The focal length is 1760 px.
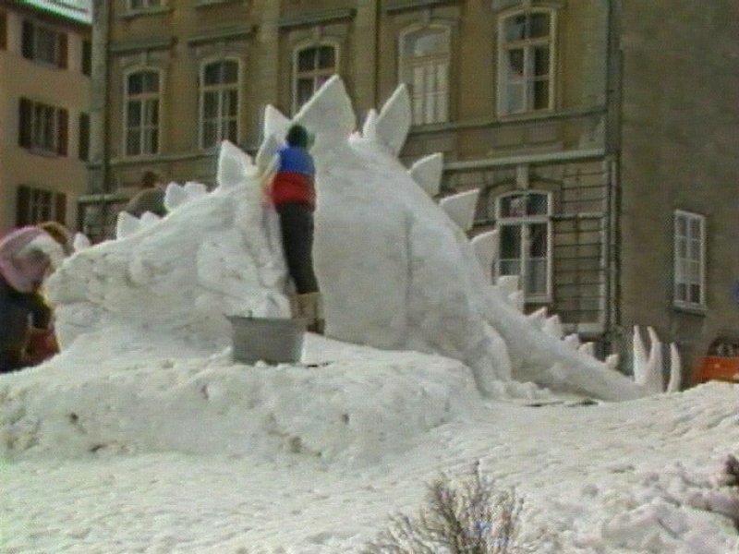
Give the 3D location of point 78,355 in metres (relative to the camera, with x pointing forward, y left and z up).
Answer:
(7.39, 1.22, -0.33)

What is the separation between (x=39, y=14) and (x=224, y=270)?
1152 inches

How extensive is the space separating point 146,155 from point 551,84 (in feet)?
23.7

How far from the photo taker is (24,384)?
22.4 feet

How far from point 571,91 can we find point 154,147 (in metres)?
7.52

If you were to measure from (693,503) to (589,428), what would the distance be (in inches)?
55.6

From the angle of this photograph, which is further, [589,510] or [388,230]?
[388,230]

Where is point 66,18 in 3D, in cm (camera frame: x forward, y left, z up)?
(3578, 616, 527)

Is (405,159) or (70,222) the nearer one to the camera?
(405,159)

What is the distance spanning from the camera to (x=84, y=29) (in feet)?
121

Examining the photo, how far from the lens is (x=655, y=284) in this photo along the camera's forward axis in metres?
23.8

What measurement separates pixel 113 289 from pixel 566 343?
2.71 meters

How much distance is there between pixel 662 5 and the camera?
78.8 feet

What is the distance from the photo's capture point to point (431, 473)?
6.12 metres

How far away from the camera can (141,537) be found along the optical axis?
211 inches

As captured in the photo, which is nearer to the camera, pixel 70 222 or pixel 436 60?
pixel 436 60

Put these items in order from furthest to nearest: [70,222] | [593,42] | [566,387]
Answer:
[70,222]
[593,42]
[566,387]

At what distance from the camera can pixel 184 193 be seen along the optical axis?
851 centimetres

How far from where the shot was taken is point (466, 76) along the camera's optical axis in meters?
25.2

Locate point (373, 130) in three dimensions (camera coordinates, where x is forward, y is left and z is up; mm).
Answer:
(9094, -22, 757)

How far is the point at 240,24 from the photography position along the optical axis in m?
27.7

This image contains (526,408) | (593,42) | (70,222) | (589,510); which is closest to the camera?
(589,510)

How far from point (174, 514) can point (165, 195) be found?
3300 mm
